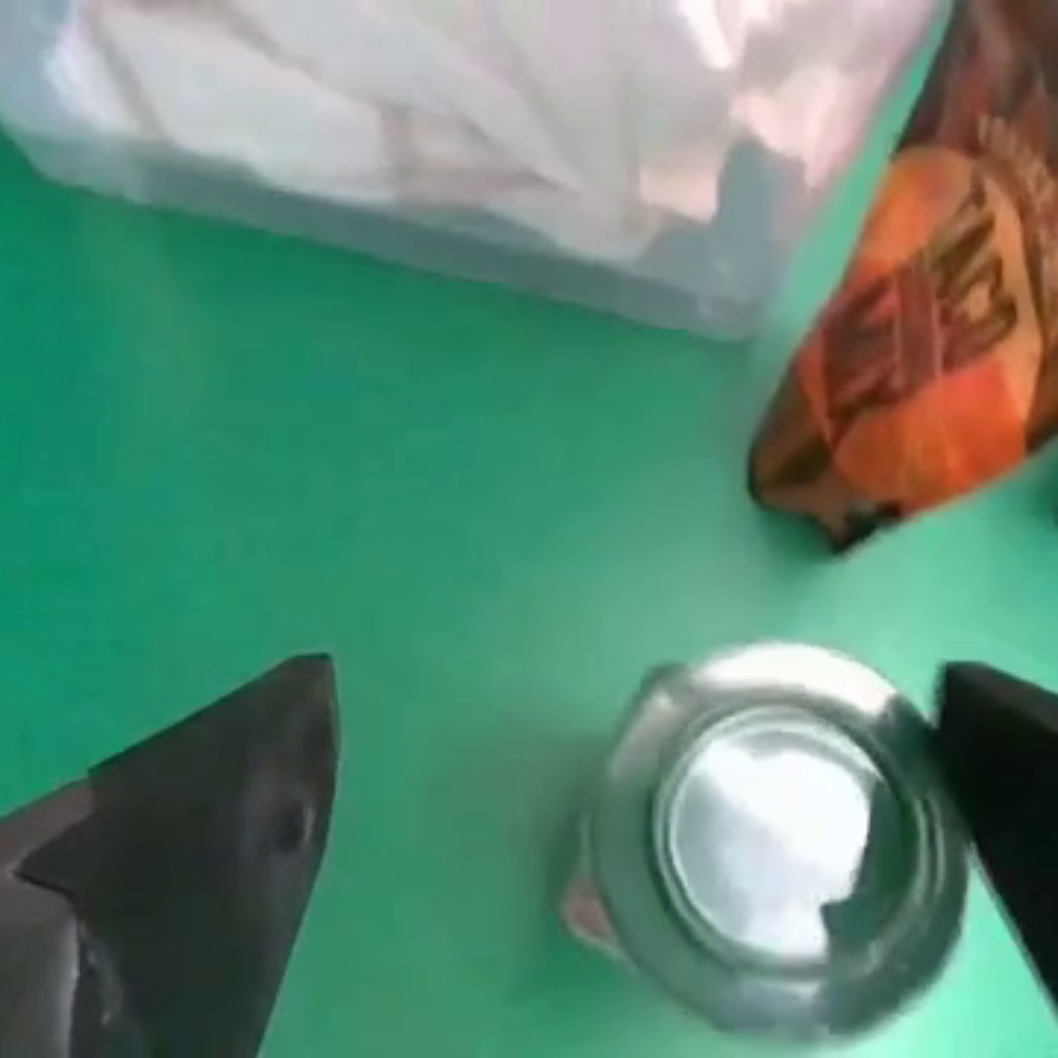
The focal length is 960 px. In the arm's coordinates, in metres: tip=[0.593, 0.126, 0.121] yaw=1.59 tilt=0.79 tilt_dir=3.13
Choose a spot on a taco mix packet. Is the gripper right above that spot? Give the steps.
Taco mix packet: pixel (965, 280)
Going straight down, the gripper lands at: (647, 700)
Gap right in the image ≈ 0.061 m
Gap up in the image ≈ 0.079 m
Image right, in the arm's axes = (cos(yaw), sin(yaw)) = (cos(1.59), sin(1.59)) = (-0.019, 1.000)
Image up, in the arm's axes = (-sin(yaw), cos(yaw)) = (-1.000, -0.019)
Move = gap right × image right + gap up × image up = 0.061 × (-0.019, 1.000) + 0.079 × (-1.000, -0.019) = (-0.080, 0.059) m
Goal = tip + move = (0.593, 0.126) + (-0.080, 0.059) = (0.513, 0.185) m
Distance to move = √((-0.080)² + 0.059²) = 0.099 m
Lined up (within 0.02 m)? 0.099 ≥ 0.02, so no
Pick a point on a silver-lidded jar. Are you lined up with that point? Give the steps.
Silver-lidded jar: pixel (780, 839)
Going straight down, the gripper lands at: (647, 700)
Gap right in the image ≈ 0.014 m
Gap up in the image ≈ -0.016 m
Image right, in the arm's axes = (cos(yaw), sin(yaw)) = (cos(1.59), sin(1.59)) = (-0.019, 1.000)
Image up, in the arm's axes = (-sin(yaw), cos(yaw)) = (-1.000, -0.019)
Move = gap right × image right + gap up × image up = 0.014 × (-0.019, 1.000) + (-0.016) × (-1.000, -0.019) = (0.016, 0.014) m
Goal = tip + move = (0.593, 0.126) + (0.016, 0.014) = (0.609, 0.140) m
Distance to move = √(0.016² + 0.014²) = 0.021 m
Lined up (within 0.02 m)? 0.021 ≥ 0.02, so no
